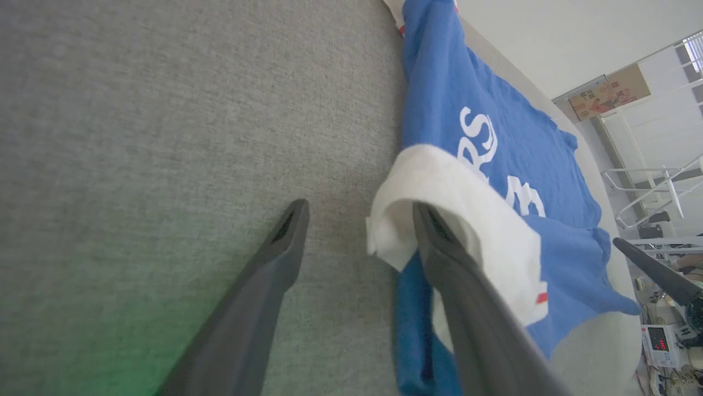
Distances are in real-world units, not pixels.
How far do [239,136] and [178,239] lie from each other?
0.132 ft

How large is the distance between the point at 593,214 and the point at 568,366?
21.6 centimetres

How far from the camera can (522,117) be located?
28.0cm

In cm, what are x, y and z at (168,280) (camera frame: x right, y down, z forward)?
(-5.3, 2.7, 7.6)

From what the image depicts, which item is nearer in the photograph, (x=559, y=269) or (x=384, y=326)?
(x=384, y=326)

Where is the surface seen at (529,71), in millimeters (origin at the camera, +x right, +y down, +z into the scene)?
(873, -576, 1286)

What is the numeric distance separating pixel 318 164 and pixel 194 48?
0.205 ft

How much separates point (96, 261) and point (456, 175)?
4.28 inches

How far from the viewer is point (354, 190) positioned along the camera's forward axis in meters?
0.121

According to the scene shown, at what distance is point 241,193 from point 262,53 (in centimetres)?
6.2

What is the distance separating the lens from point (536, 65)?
4.113 ft

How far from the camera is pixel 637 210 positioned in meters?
2.626

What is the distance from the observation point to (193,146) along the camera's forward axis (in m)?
0.088

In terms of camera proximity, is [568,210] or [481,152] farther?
[568,210]

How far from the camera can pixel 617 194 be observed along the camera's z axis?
2.450 metres

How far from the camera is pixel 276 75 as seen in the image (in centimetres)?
11.3

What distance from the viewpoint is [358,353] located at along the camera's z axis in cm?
10.5

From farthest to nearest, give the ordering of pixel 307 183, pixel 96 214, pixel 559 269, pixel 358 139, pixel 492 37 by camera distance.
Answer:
pixel 492 37 → pixel 559 269 → pixel 358 139 → pixel 307 183 → pixel 96 214

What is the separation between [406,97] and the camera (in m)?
0.149

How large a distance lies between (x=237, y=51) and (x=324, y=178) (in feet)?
0.202

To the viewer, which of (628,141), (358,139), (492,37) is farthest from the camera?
(628,141)

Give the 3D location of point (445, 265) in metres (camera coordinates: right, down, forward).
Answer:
(0.026, 0.022, 0.075)

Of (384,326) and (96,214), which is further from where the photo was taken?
(384,326)
